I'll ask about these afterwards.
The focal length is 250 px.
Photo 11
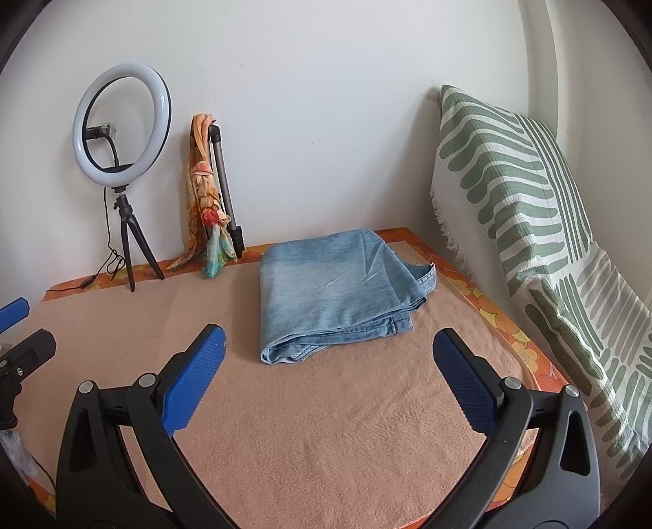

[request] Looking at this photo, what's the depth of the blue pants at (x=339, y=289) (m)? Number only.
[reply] 0.395
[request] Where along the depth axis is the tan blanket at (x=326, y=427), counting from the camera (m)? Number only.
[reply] 0.241
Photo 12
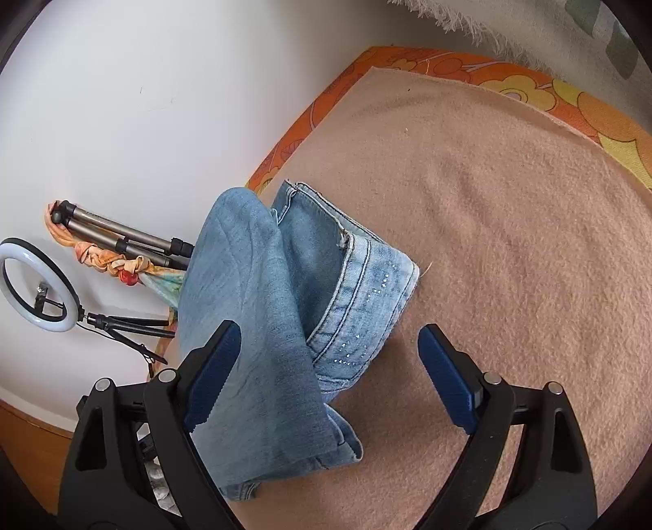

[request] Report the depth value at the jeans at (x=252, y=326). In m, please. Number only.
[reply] 0.159
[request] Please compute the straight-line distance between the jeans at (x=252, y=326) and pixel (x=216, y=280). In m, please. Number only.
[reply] 0.090
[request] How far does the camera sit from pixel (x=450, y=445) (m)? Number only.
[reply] 0.092
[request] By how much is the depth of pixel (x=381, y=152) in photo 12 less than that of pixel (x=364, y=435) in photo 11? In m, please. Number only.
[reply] 0.032
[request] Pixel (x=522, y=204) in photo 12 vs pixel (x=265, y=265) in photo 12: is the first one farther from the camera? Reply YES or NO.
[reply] NO
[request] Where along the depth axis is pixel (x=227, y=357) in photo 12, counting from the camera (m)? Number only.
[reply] 0.094
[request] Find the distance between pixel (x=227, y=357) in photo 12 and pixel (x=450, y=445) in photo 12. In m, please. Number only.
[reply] 0.120
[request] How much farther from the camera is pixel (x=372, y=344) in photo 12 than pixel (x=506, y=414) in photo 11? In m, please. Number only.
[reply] 0.078
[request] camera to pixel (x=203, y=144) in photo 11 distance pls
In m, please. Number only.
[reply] 0.390
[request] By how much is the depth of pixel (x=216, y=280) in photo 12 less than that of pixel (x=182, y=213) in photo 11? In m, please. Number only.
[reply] 0.303
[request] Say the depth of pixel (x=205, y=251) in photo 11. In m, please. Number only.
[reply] 0.564
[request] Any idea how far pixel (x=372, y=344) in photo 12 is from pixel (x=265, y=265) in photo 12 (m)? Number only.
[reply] 0.089
